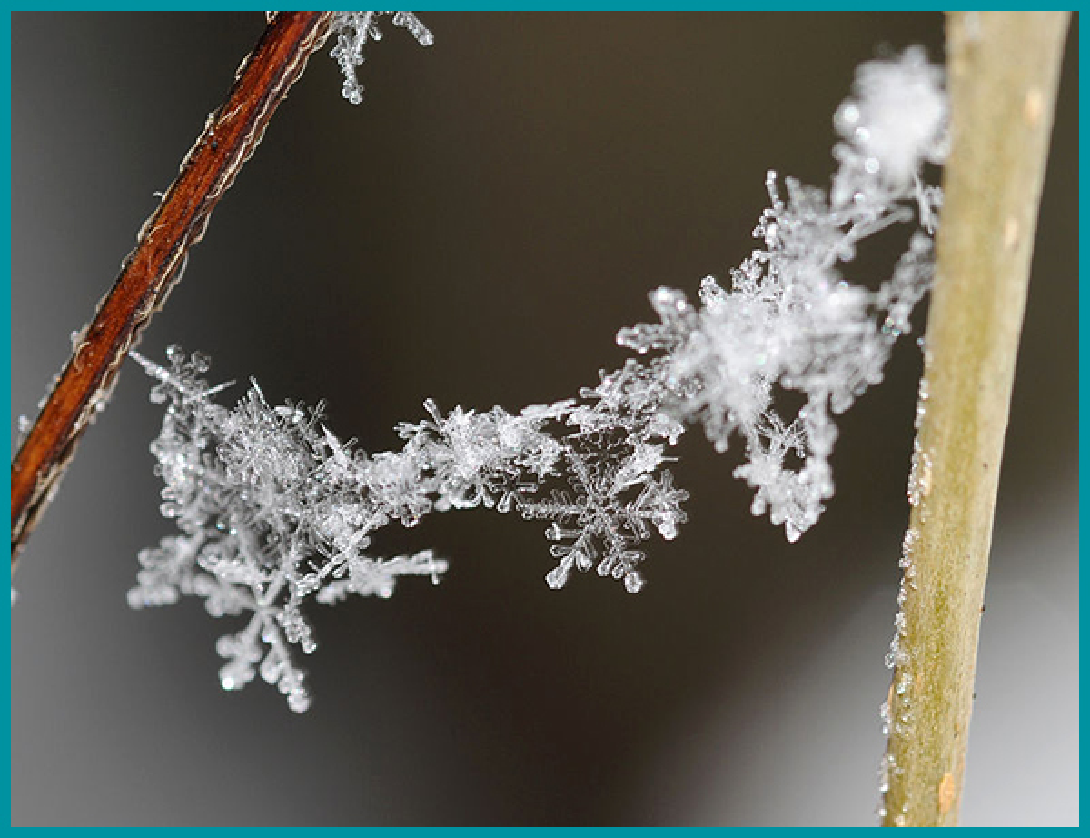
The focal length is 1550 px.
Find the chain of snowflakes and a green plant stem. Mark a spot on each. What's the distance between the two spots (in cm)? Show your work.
Chain of snowflakes: at (565, 449), depth ≈ 2.9 cm
Green plant stem: at (965, 393), depth ≈ 2.3 cm
Offset in the image plane ≈ 0.6 cm
Depth offset = 2.9 - 2.3 = 0.6 cm
Distance = sqrt(offset in the image plane^2 + depth offset^2) = sqrt(0.6^2 + 0.6^2) = 0.8 cm
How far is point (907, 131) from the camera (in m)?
0.02
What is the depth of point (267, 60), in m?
0.03
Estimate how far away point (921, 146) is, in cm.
2.2
